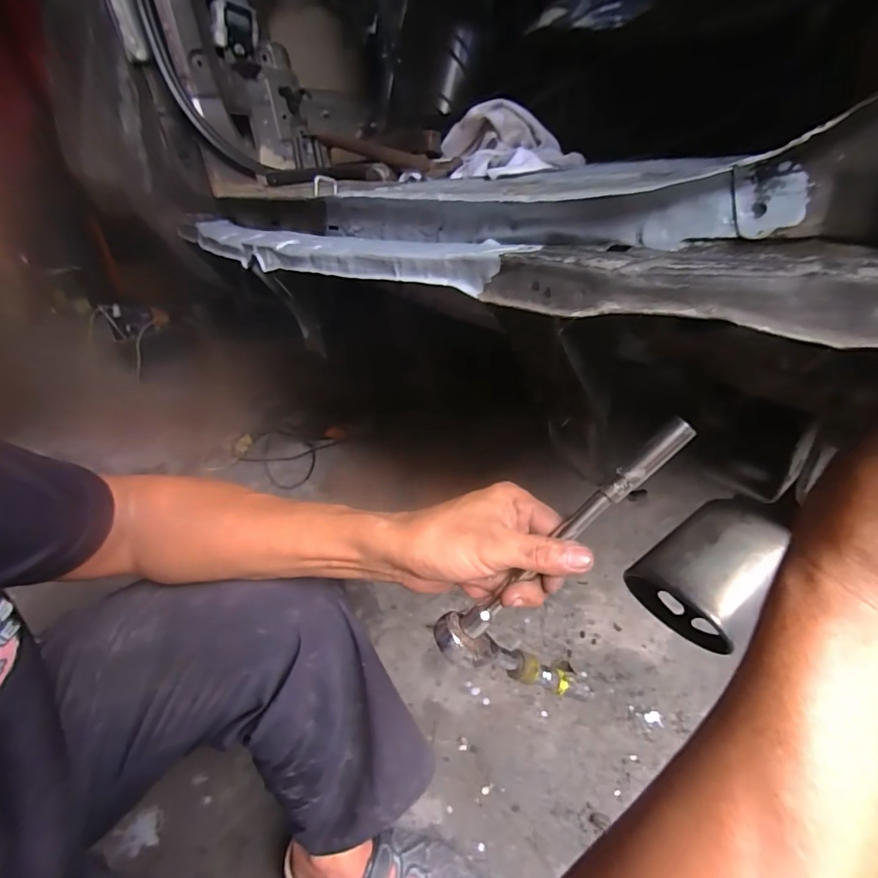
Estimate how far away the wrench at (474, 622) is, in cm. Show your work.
Edge pixels: (439, 650), (695, 431)
True span parallel to the image plane ≈ 24.5 cm
Span in the image = √((695 - 439)² + (650 - 431)²) = 337 px
Focal length ≈ 450 px
Depth = focal length · true span / span in the image = 450 · 24.5 / 337 = 32.7 cm
